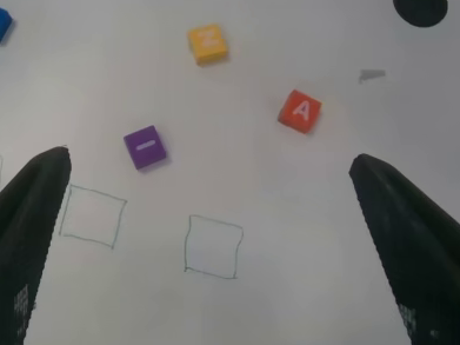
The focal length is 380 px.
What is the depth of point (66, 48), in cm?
36.6
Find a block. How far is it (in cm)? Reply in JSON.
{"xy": [299, 112], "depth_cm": 35.5}
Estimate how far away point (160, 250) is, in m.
0.342
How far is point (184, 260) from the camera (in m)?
0.341
